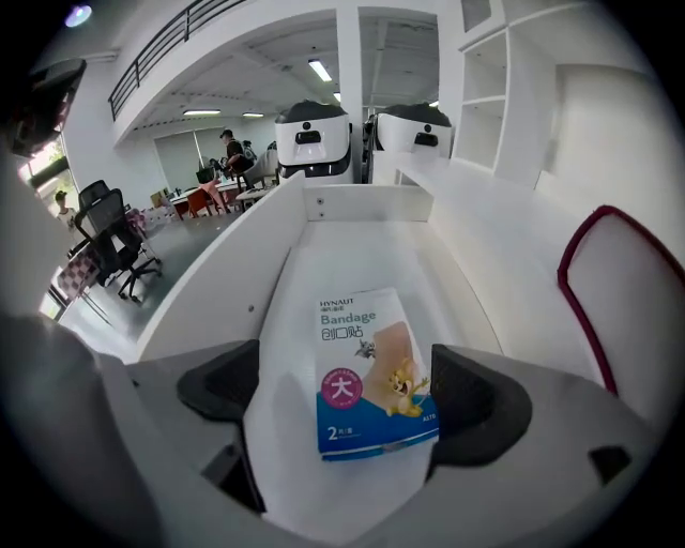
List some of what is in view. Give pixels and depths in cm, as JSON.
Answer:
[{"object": "small bandage box", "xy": [371, 369], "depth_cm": 11.4}]

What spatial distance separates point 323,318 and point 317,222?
0.26 meters

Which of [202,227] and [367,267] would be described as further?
[202,227]

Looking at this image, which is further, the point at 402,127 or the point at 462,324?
the point at 402,127

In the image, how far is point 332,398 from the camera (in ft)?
0.33

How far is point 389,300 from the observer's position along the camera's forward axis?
0.16 metres

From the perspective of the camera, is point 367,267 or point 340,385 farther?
point 367,267

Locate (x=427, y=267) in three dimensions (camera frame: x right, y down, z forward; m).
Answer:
(0.129, -0.002, 0.224)

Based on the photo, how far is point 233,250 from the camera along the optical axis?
12.6 cm

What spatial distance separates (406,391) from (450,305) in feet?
0.39

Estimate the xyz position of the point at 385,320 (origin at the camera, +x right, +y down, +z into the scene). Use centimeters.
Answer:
(4.3, 4.9, 14.6)

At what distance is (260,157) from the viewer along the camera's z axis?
4.754 ft

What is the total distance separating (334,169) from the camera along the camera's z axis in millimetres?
1031

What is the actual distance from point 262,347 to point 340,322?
8.1 cm

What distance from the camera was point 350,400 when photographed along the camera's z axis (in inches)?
3.86

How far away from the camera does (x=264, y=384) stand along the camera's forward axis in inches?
4.53

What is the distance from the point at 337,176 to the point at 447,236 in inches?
40.43

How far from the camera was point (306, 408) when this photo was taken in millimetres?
102
